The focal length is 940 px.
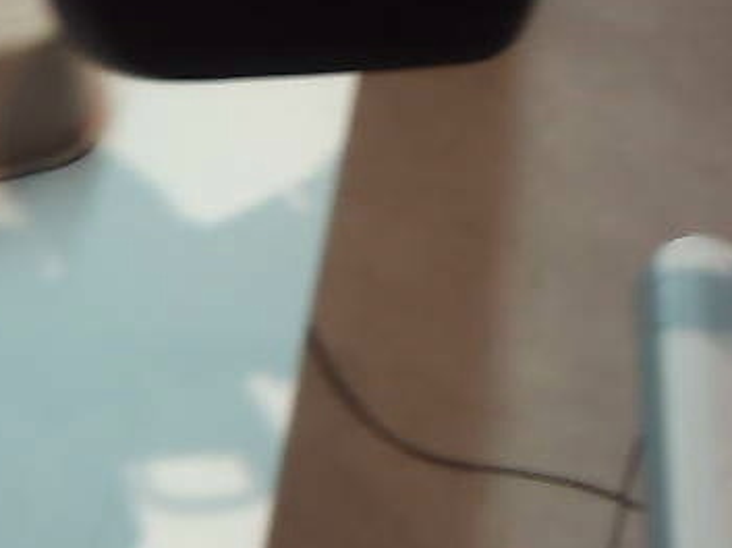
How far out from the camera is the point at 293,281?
0.39 m

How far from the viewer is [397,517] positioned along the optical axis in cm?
119.6

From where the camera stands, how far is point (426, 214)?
4.885 ft

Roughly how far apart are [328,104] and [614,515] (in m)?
1.02

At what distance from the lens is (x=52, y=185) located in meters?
0.38

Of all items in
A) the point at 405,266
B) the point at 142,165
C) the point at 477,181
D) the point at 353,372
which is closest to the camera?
the point at 142,165

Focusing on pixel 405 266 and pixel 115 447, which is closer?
pixel 115 447

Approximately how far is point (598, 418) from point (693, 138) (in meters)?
0.66

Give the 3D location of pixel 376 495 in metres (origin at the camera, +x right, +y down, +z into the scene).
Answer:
(0.014, 0.285, 1.203)

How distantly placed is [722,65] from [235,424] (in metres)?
1.83

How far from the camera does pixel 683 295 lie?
0.48m

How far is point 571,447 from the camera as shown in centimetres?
135.2

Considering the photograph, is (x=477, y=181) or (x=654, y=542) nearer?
(x=654, y=542)

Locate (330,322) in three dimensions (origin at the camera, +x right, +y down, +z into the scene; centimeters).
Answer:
(-4.9, 6.8, 131.9)

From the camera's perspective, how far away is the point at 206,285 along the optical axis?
0.38 metres

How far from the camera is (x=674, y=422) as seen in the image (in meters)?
0.43

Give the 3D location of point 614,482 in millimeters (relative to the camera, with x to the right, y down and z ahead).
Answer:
(349, 294, 1345)

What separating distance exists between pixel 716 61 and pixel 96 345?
1845 mm

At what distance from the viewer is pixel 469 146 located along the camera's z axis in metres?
1.60

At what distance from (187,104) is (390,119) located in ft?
3.83

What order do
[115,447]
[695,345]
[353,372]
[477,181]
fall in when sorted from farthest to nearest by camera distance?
[477,181] → [353,372] → [695,345] → [115,447]

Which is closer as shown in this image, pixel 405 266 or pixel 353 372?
pixel 353 372

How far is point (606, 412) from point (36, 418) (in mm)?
1193
